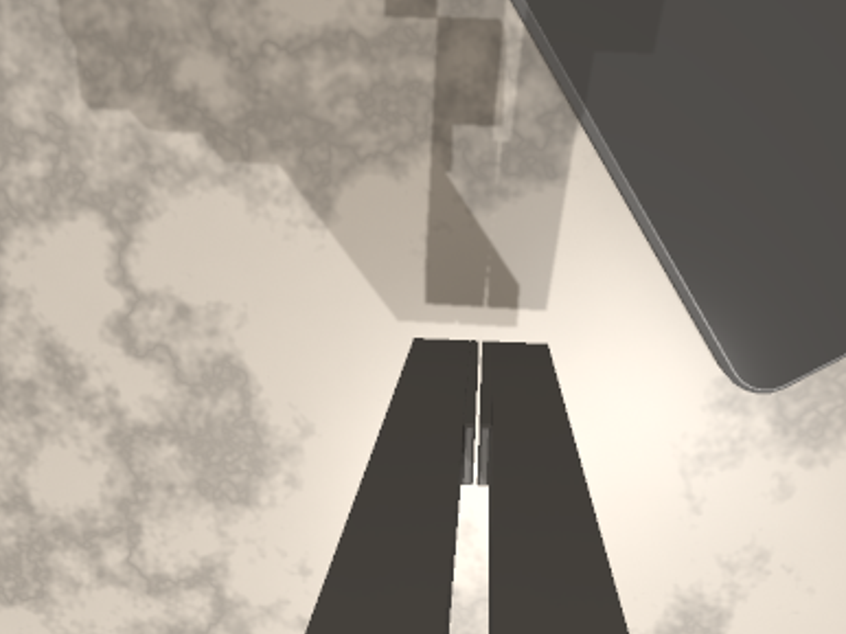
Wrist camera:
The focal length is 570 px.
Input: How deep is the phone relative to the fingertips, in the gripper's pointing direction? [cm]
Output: approx. 1.0 centimeters
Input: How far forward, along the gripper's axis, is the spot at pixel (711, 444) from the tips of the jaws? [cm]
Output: approx. 1.7 centimeters
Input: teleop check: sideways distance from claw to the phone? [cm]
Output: 5.6 centimeters right
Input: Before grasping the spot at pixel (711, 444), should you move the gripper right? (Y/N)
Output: Y
